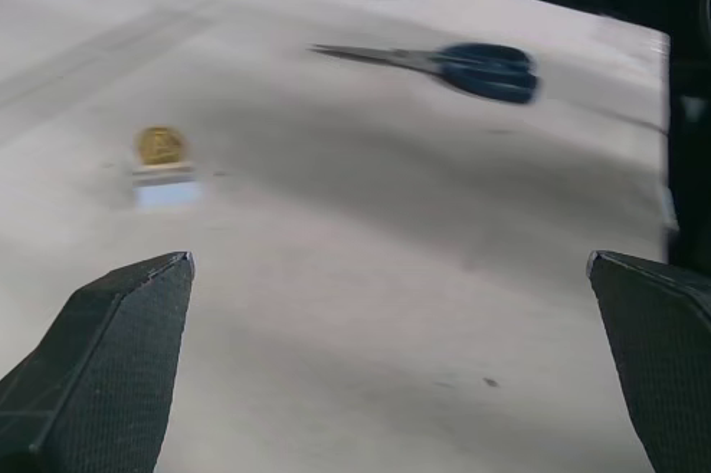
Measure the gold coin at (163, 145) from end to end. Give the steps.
Real span ≈ 2.3 cm
Opposite edges: (138, 145), (186, 145)
Apparent span = 186 - 138 = 48 px
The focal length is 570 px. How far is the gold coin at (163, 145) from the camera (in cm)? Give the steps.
Distance from the camera = focal length × real span / apparent span = 570 × 2.3 / 48 = 27.3 cm
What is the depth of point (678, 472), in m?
0.074
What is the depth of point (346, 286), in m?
0.255
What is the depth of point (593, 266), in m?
0.099
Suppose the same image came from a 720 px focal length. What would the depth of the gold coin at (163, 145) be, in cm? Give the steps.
Distance from the camera = focal length × real span / apparent span = 720 × 2.3 / 48 = 34.5 cm
